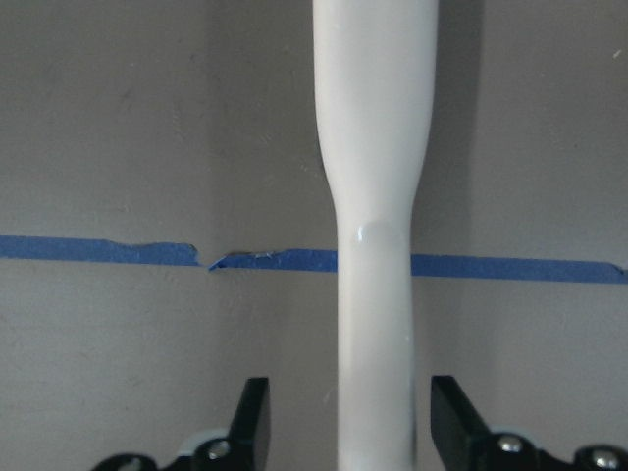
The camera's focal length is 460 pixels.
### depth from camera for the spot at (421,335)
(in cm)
20.8 centimeters

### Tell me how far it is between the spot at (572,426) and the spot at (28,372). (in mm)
255 millimeters

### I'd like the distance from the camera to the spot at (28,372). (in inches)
8.1 inches

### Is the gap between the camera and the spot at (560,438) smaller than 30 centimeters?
Yep

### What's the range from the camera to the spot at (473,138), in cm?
19.6 centimeters

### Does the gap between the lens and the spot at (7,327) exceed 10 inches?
Nope

